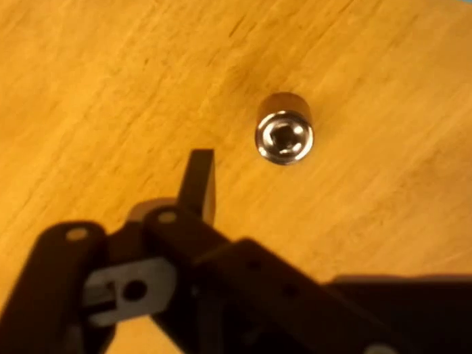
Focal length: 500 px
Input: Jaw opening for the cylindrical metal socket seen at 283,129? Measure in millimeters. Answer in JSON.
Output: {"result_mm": 25}
